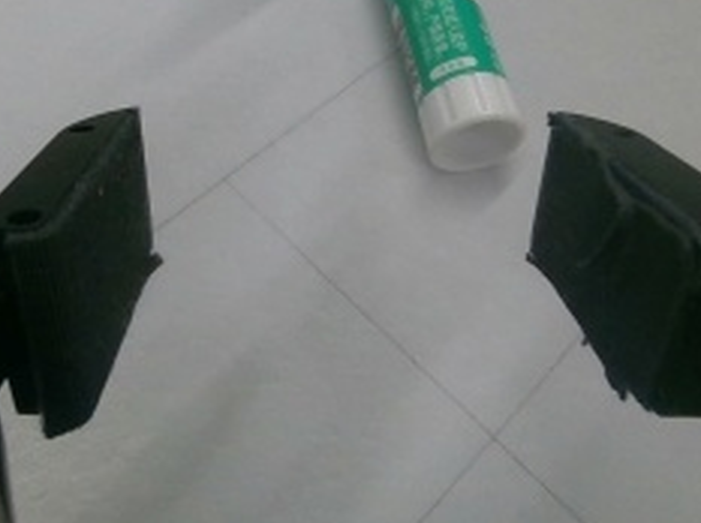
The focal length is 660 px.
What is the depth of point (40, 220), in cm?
7.7
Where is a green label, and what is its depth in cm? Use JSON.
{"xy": [443, 40], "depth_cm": 17.2}
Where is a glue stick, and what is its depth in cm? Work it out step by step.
Location: (467, 109)
Edge pixels: (398, 36), (478, 9)
Apparent span = √((478 − 398)² + (36 − 9)²) = 84 px
Actual span ≈ 2.2 cm
Distance from the camera = focal length × actual span / apparent span = 660 × 2.2 / 84 = 17.3 cm
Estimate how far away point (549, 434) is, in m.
0.147
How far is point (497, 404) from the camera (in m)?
0.150
